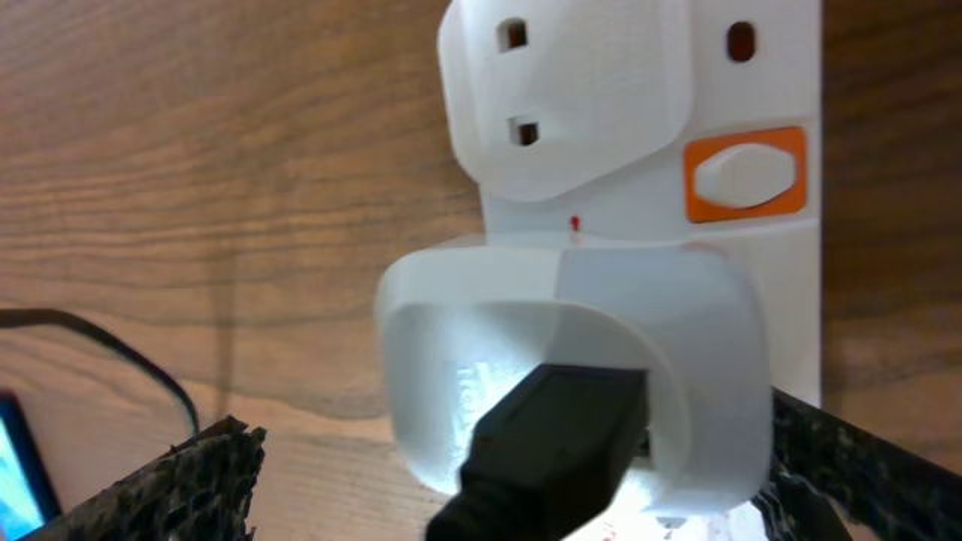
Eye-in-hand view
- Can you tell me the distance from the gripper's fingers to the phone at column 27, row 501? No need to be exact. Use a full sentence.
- The distance separating the phone at column 27, row 501 from the fingertips is 36 cm.
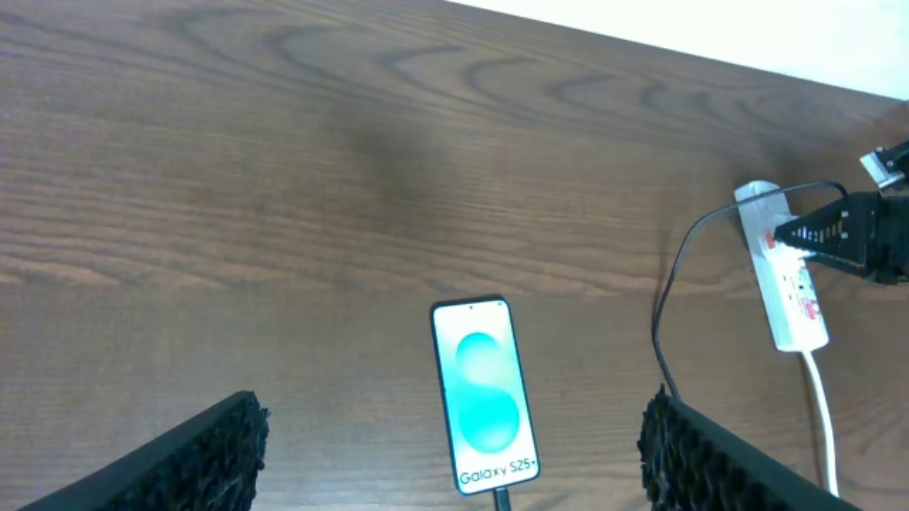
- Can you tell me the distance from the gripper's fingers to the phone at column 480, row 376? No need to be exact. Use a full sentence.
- The distance separating the phone at column 480, row 376 from the fingertips is 32 cm.
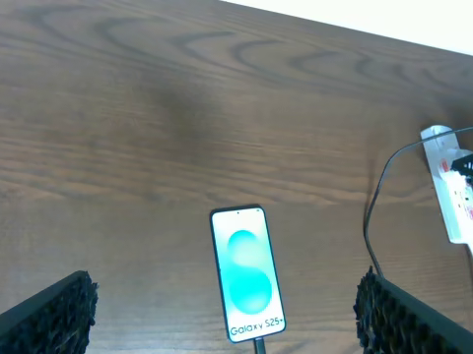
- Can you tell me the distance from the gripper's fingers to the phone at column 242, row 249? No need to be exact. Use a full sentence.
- The distance separating the phone at column 242, row 249 from the fingertips is 32 cm.
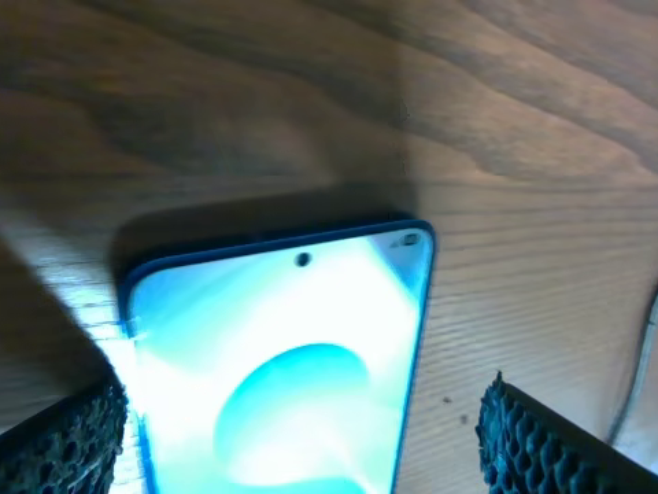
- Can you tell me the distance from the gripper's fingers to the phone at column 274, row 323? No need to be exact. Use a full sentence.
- The distance separating the phone at column 274, row 323 from the fingertips is 2 cm.
